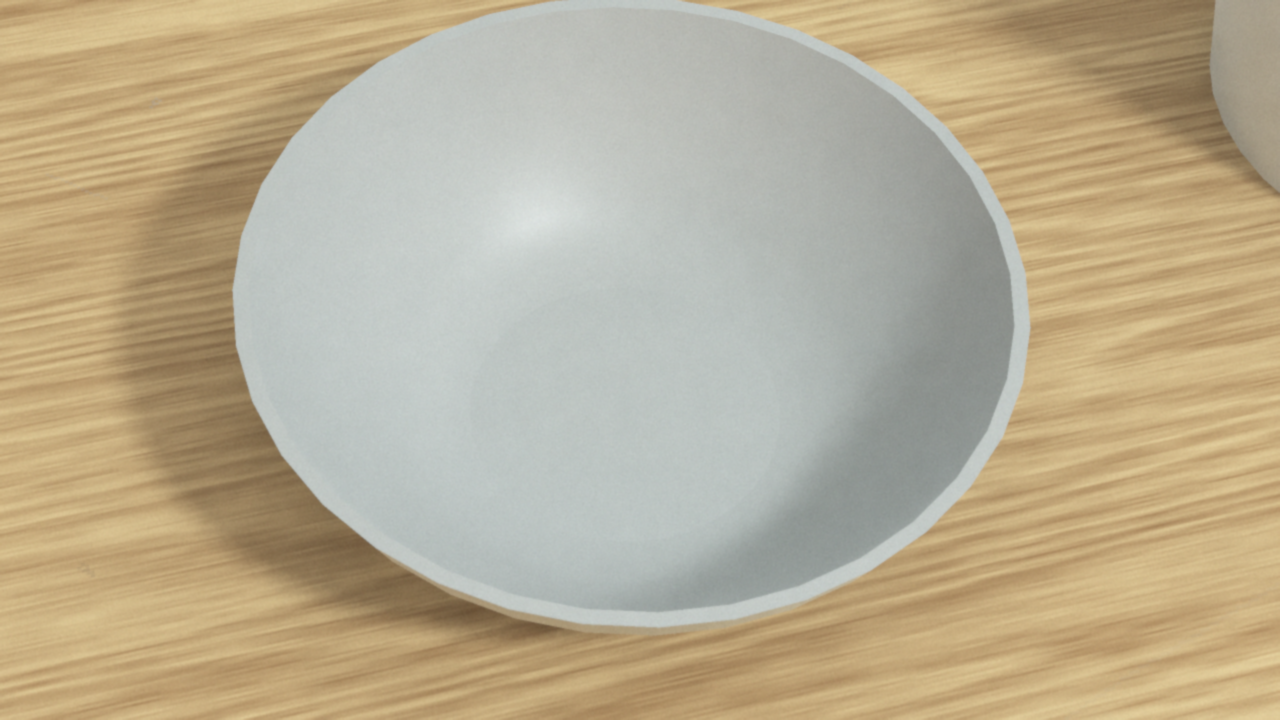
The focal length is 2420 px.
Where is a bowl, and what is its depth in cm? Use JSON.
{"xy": [631, 314], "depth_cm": 51.2}
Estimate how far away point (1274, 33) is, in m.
0.51
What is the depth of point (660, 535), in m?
0.48
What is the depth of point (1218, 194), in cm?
54.5
